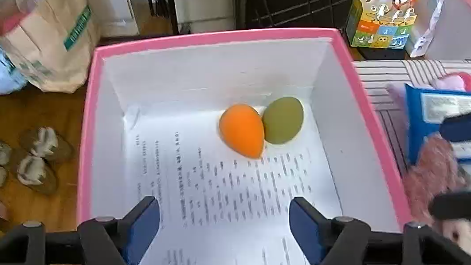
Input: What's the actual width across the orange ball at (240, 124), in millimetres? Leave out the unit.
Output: 41
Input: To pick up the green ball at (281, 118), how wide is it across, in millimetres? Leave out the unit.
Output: 38
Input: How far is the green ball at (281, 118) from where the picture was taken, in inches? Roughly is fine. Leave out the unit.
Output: 12
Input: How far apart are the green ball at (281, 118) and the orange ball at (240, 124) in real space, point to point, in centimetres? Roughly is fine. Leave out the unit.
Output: 4
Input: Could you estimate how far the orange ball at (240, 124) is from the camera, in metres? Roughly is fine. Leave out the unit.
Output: 0.30
